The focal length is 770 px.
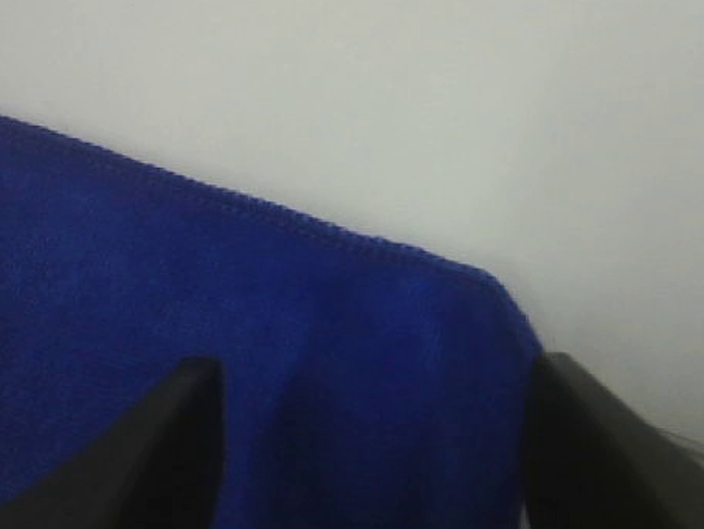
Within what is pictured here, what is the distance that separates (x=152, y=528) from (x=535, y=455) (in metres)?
0.056

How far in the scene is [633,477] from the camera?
84 millimetres

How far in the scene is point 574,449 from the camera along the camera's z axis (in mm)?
99

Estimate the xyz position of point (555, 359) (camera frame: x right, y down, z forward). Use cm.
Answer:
(3.0, 1.4, 11.6)

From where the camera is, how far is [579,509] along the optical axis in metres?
0.099

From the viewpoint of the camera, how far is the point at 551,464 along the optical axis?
0.108 m

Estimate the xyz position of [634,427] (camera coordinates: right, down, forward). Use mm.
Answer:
(34, 20, 95)

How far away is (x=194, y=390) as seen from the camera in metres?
0.104

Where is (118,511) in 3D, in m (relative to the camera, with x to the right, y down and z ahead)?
(-0.023, 0.024, 0.078)

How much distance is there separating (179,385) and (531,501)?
55mm

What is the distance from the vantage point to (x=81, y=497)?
81mm

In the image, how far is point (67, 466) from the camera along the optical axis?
88mm

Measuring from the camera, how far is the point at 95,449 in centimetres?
9.1

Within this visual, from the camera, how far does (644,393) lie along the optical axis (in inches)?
5.76
